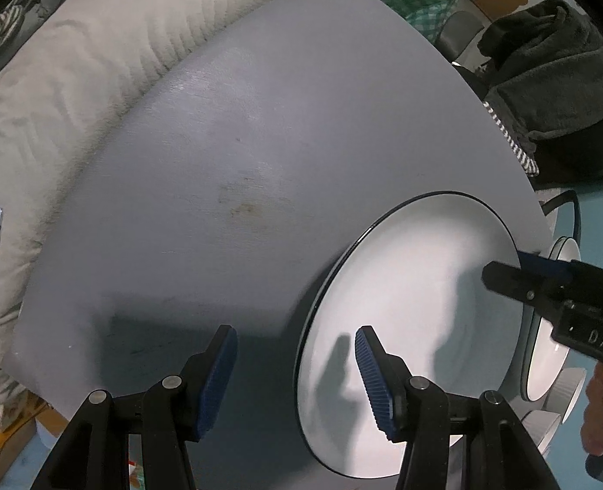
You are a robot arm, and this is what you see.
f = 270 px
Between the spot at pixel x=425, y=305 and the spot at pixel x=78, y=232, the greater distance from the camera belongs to the spot at pixel x=425, y=305.
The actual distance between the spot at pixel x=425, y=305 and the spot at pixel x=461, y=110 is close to 0.15 metres.
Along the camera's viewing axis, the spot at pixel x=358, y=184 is 0.14 metres out.
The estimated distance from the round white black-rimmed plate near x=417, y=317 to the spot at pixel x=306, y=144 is 0.11 metres.
